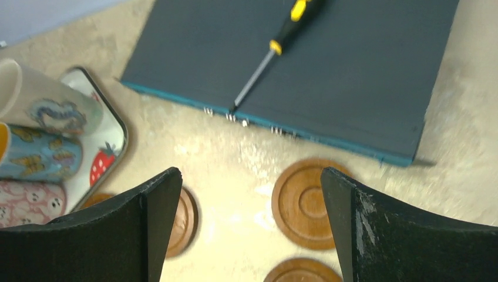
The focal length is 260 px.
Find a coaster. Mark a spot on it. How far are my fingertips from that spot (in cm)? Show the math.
Where the fingertips would meet: at (251, 171), depth ≈ 15.0 cm
Coaster: at (298, 205), depth ≈ 31.5 cm
Ahead = object depth − fingertip depth = 31.5 − 15.0 = 16.5 cm
Right of the fingertips ≈ 5.6 cm
Down from the fingertips ≈ 5.9 cm
Straight-line distance = √(ahead² + right² + down²) = √(16.5² + 5.6² + 5.9²) = 18.4 cm
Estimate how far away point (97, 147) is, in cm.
46.5
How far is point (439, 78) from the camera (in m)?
0.299
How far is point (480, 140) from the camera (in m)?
0.272
